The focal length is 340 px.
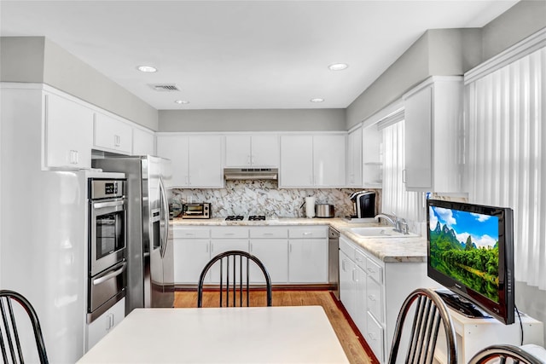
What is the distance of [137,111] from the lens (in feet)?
13.3

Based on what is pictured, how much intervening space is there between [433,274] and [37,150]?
2.73 metres

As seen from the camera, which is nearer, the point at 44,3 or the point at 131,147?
the point at 44,3

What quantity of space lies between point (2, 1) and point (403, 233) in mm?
3531

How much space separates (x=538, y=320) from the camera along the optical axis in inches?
69.7

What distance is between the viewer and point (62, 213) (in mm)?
2322

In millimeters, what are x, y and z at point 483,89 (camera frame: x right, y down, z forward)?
(1330, -583, 2146)

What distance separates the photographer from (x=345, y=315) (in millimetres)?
3604

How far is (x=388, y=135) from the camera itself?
3.85 meters

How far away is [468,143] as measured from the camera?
228 centimetres

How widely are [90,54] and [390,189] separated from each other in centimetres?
320

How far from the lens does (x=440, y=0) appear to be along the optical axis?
1903 mm

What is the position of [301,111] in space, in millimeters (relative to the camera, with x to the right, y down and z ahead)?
(403, -1000, 4793)

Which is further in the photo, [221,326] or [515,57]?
[515,57]

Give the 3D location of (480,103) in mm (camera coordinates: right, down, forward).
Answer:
(1330, -503, 2174)

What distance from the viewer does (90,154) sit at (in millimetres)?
2949

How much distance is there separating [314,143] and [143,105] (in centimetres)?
231

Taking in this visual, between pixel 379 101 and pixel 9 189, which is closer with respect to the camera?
pixel 9 189

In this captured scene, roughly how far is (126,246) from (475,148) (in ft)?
9.42

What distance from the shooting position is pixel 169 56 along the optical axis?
2719 mm

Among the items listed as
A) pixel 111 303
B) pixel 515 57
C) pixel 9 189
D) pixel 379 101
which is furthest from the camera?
pixel 379 101

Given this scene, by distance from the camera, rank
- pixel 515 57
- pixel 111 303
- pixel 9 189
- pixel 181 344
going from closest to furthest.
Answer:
pixel 181 344
pixel 515 57
pixel 9 189
pixel 111 303

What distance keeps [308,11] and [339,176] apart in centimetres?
301
